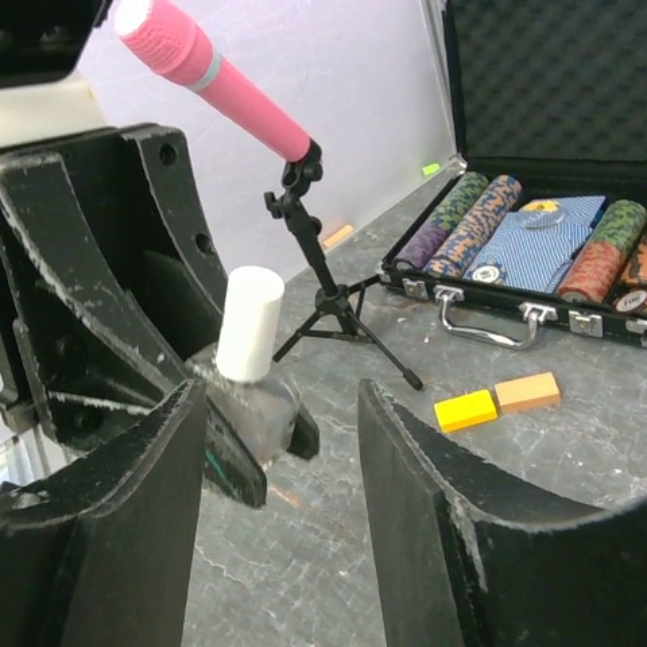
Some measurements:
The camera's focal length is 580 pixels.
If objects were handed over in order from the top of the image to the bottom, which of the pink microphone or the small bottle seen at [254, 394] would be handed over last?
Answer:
the small bottle
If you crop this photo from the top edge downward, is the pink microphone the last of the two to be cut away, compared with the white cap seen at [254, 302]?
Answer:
no
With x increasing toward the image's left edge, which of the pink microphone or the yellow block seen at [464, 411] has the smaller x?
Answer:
the yellow block
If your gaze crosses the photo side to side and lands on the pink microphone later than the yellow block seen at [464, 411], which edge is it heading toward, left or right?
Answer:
left
